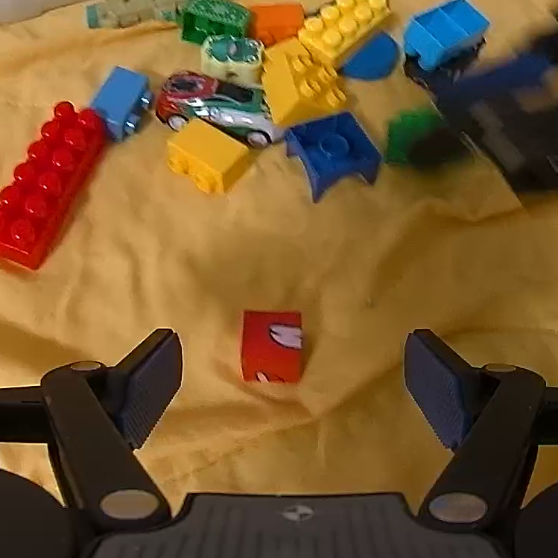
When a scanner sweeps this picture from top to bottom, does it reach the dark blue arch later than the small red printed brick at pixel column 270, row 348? No.
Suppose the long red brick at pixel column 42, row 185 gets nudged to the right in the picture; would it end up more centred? Yes.
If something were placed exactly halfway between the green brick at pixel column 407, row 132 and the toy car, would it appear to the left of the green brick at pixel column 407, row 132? Yes.
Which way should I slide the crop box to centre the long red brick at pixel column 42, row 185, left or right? Left.
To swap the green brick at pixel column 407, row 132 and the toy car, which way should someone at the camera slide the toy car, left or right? Right.
